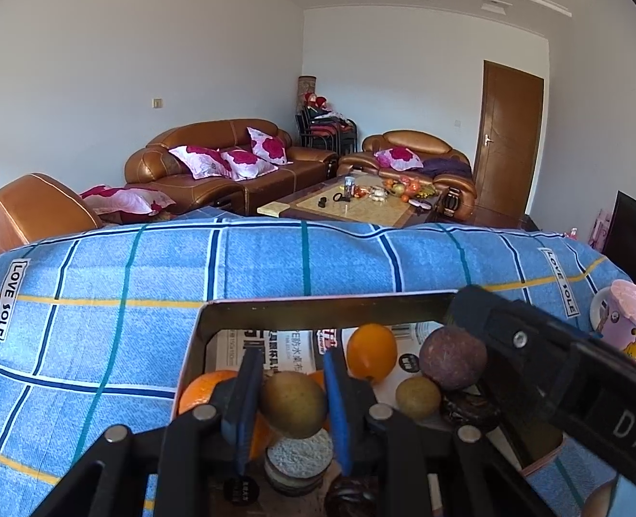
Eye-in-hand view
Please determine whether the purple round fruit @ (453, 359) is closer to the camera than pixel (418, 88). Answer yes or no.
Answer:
yes
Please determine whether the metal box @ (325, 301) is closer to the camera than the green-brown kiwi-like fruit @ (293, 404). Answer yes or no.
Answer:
no
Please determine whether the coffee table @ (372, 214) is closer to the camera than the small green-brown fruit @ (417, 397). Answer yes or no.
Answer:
no
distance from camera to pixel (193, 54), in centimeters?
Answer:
About 214.9 centimeters.
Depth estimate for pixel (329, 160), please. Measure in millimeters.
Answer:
I'd say 3210 millimeters.
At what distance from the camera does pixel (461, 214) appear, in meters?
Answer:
Its depth is about 2.816 meters.
